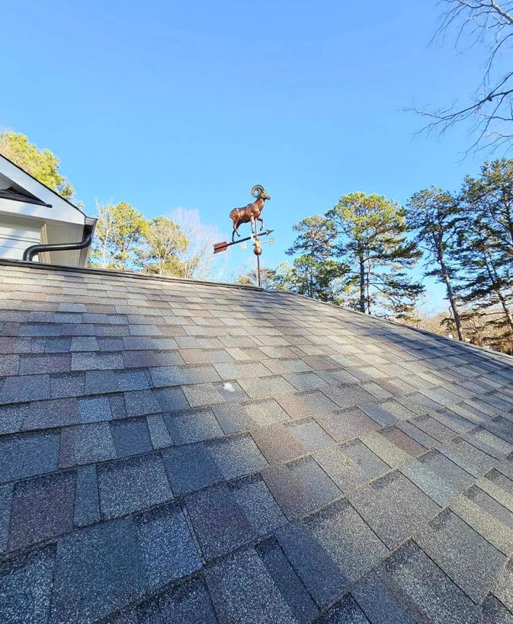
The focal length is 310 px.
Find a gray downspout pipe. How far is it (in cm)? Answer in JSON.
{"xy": [59, 245], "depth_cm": 327.8}
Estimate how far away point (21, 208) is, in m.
3.126
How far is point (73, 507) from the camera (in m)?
0.979
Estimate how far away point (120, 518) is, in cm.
97.7
